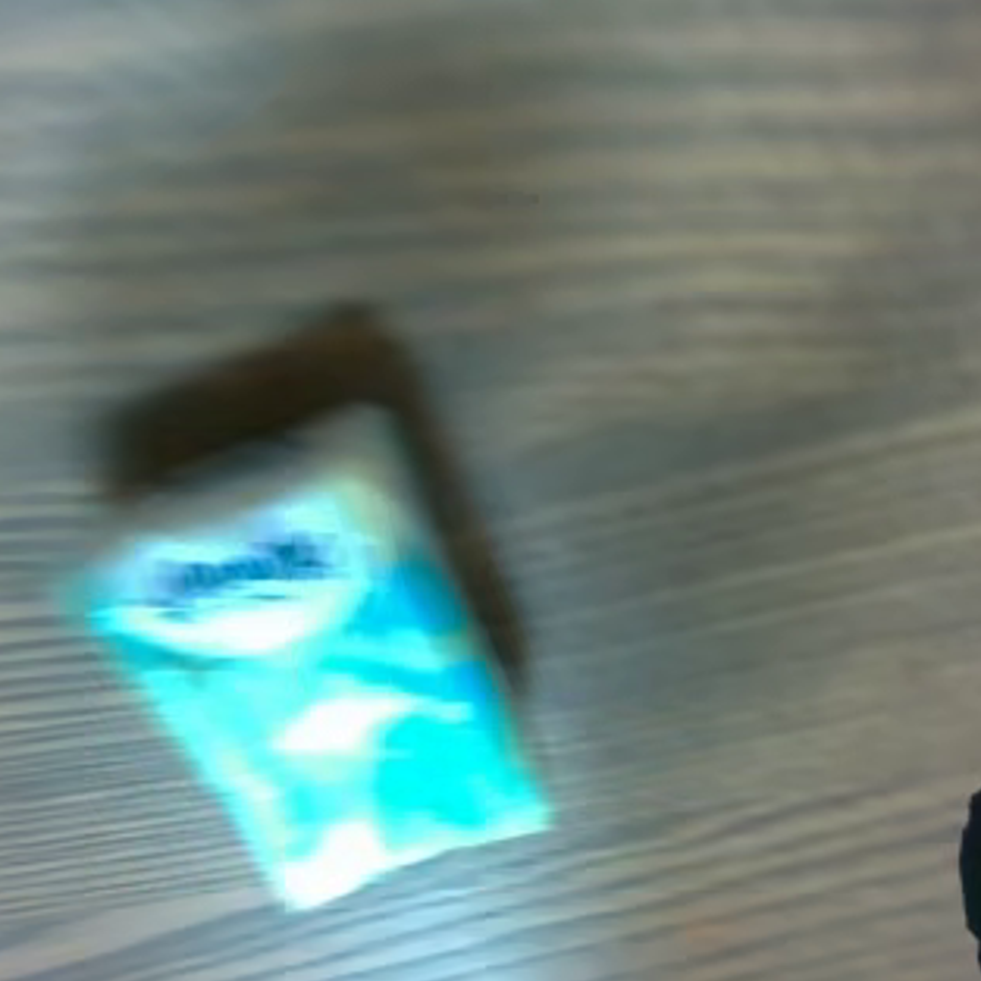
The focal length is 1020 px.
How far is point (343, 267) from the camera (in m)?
0.156
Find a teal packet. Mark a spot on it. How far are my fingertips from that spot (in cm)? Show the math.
Where the fingertips would meet: pixel (474, 822), depth ≈ 9.5 cm
Teal packet: pixel (274, 606), depth ≈ 14.8 cm
Forward = object depth − fingertip depth = 14.8 − 9.5 = 5.3 cm
Right of the fingertips ≈ -2.9 cm
Down from the fingertips ≈ -1.2 cm
Total distance = √(forward² + right² + down²) = √(5.3² + (-2.9)² + (-1.2)²) = 6.2 cm
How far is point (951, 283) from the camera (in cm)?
16.7
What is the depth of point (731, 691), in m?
0.197
